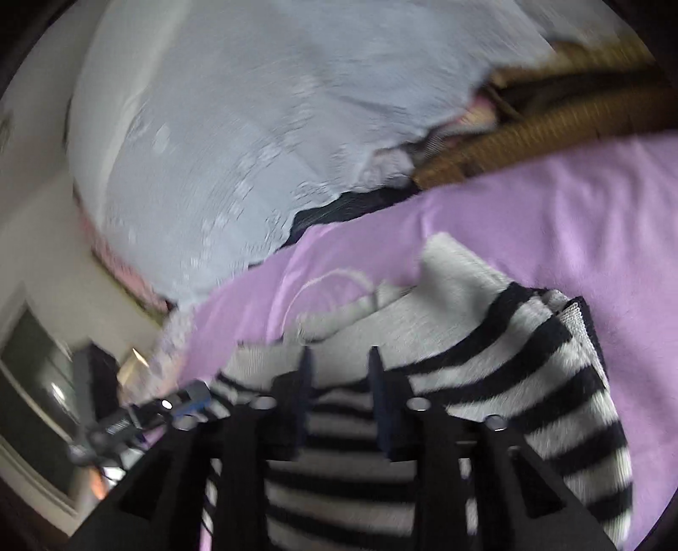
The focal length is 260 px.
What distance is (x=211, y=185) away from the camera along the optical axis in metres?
0.531

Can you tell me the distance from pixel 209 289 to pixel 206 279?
0.137 ft

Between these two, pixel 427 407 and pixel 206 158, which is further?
pixel 206 158

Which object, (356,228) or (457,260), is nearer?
(457,260)

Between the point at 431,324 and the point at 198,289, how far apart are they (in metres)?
0.867

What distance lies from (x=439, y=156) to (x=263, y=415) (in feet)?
1.381

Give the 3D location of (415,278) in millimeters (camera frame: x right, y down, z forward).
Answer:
(59, -2, 194)

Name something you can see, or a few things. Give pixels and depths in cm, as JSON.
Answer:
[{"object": "dark cloth", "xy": [339, 208], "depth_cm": 49.7}]

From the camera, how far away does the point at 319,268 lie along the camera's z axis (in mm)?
330

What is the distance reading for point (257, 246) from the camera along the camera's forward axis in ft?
2.056

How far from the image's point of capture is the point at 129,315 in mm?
1250

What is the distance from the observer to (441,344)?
0.145m

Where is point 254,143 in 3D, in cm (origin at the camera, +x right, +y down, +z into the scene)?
(-17.1, -27.6, 44.3)

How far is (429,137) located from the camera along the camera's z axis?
1.127 ft

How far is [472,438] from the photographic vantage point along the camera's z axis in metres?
0.062

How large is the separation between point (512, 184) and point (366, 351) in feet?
0.603

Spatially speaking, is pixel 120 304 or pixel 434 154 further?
pixel 120 304

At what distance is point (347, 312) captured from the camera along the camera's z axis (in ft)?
0.773
